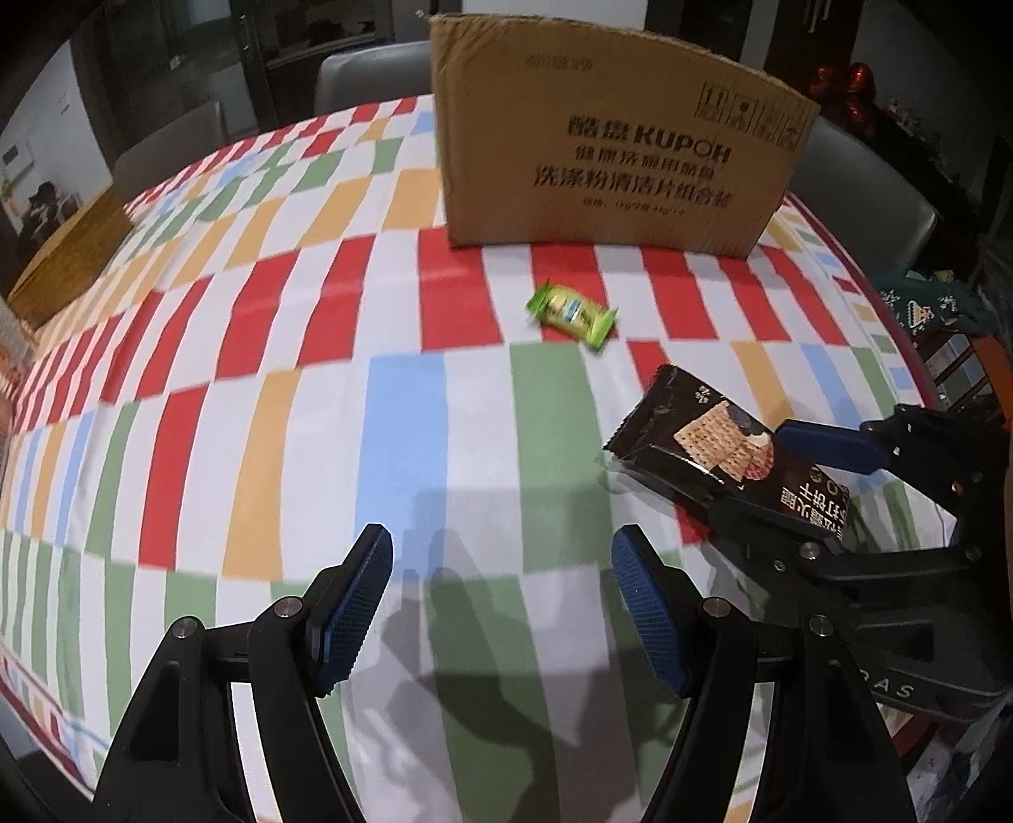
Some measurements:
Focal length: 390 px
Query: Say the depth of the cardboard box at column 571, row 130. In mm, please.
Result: That's 158 mm.
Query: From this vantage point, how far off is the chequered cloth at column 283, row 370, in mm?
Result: Roughly 188 mm from the viewpoint.
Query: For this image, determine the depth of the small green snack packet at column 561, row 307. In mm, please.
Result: Estimated at 190 mm.
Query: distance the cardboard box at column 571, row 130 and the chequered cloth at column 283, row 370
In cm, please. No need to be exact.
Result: Around 20 cm.
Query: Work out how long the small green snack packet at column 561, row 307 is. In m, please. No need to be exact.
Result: Best guess, 0.04 m.
